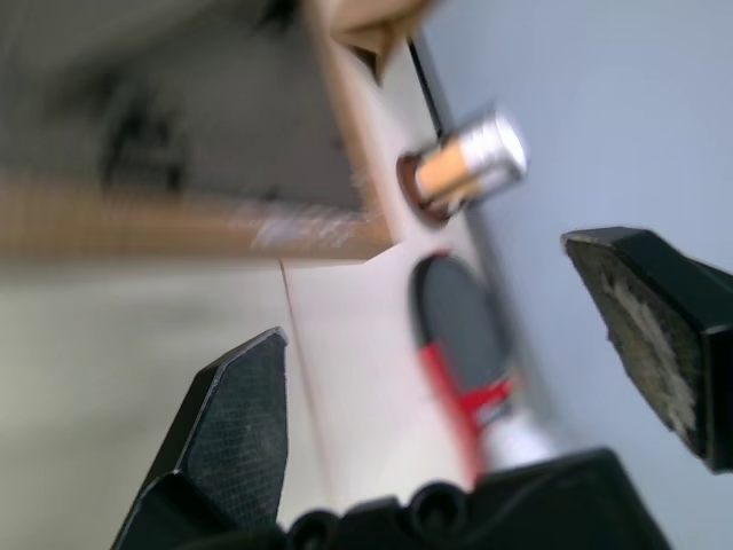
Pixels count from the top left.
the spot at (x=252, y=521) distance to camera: 7.9 cm.
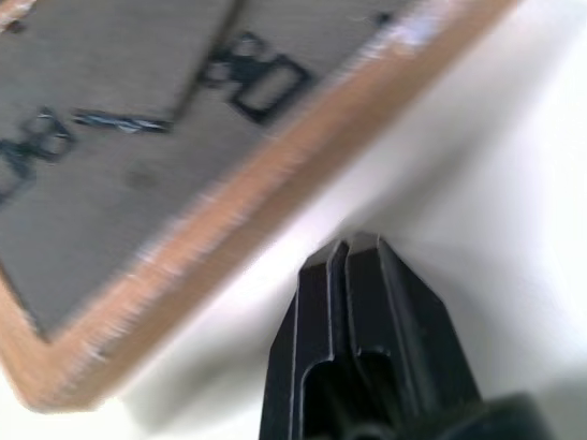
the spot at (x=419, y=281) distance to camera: 7.5 cm.
